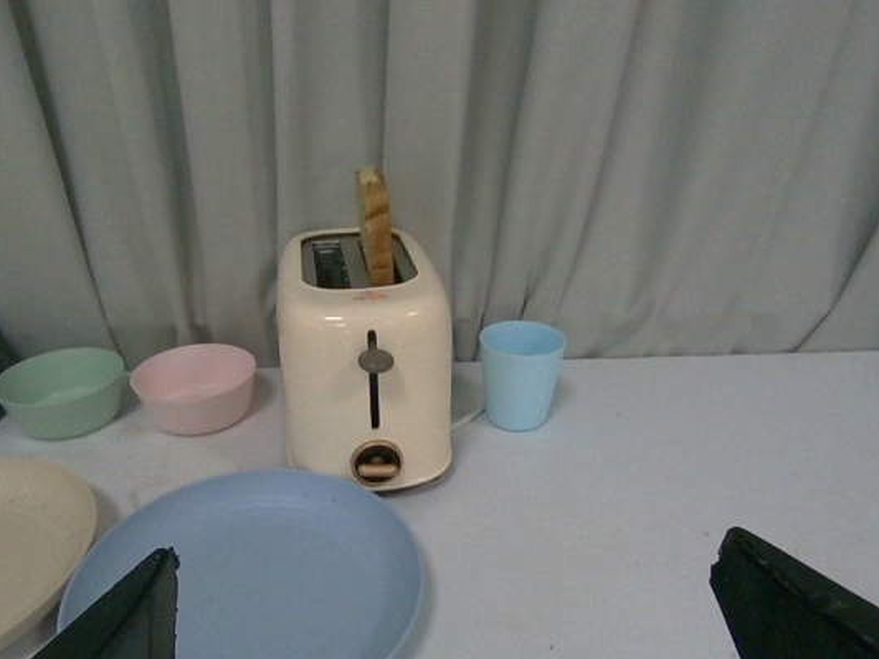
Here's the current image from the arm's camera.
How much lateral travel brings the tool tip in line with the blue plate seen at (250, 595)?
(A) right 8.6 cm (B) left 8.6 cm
B

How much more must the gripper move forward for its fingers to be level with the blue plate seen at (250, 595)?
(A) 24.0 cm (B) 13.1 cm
A

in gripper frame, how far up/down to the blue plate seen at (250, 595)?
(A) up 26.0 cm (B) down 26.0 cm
B

